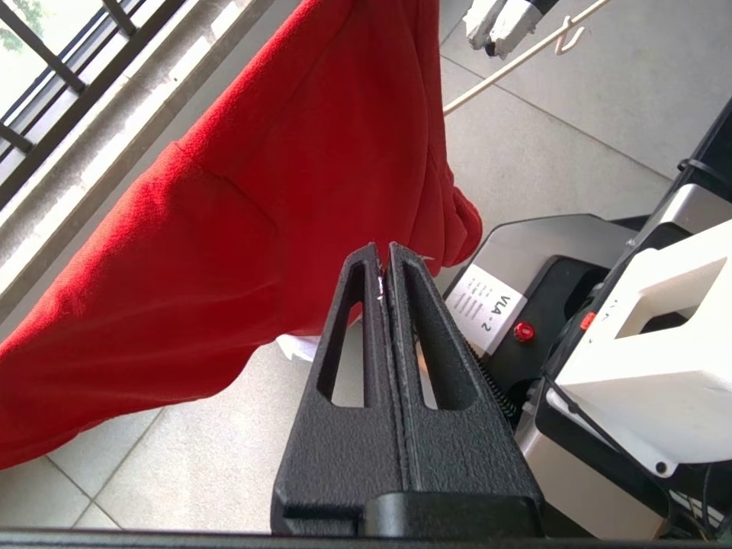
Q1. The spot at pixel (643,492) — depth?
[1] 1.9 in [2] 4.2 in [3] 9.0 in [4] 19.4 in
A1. 4

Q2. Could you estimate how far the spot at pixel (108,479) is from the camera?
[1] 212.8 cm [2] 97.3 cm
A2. 2

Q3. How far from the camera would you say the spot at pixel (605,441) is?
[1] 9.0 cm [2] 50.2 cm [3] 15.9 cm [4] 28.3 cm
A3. 2

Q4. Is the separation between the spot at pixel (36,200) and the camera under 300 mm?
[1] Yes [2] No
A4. 2

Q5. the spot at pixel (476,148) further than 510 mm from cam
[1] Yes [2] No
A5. 1

